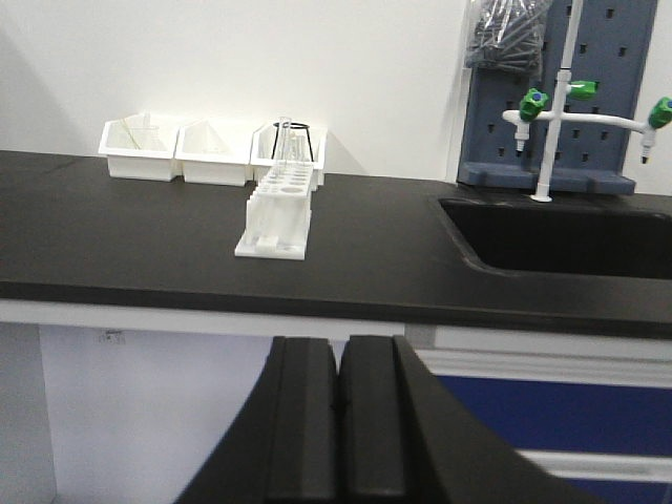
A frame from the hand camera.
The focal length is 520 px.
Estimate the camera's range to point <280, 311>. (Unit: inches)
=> Estimated at 24.5 in.
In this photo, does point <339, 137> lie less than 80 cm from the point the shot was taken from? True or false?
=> false
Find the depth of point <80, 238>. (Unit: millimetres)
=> Point <80, 238> sits about 758 mm away.
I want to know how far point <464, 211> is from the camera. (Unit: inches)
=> Looks like 44.3 in.
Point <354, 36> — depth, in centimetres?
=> Maybe 123.1 cm.
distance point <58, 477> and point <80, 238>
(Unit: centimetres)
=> I'd say 68.2 cm.
